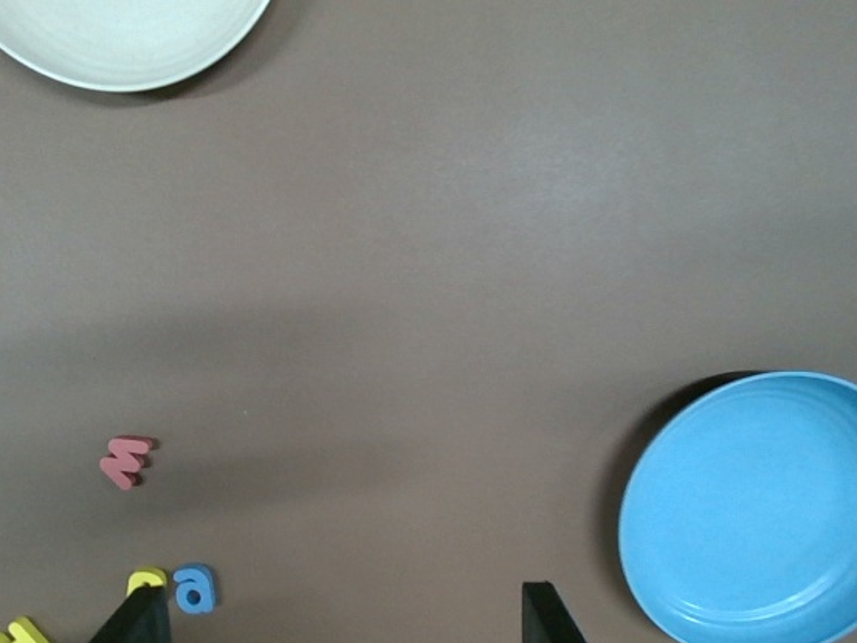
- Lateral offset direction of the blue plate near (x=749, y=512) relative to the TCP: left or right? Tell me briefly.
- I'm going with right.
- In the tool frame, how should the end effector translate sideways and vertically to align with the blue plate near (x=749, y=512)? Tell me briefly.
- You'd move 10.1 inches right and 2.3 inches down.
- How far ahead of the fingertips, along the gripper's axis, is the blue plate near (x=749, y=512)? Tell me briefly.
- About 8.9 inches.
